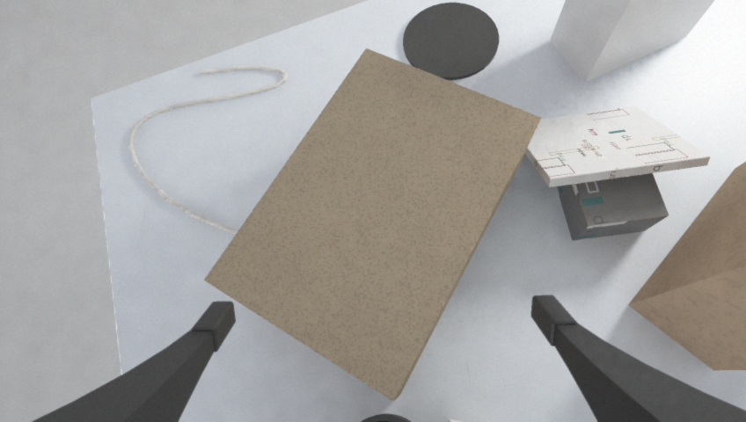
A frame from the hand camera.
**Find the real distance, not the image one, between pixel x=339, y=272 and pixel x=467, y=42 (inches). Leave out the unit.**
10.6

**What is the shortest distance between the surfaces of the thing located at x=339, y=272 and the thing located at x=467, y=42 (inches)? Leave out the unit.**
2.3

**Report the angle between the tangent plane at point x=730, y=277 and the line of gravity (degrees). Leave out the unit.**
0

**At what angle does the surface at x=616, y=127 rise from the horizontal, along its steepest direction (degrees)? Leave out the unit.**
34

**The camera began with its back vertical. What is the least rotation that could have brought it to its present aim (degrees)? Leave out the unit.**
68

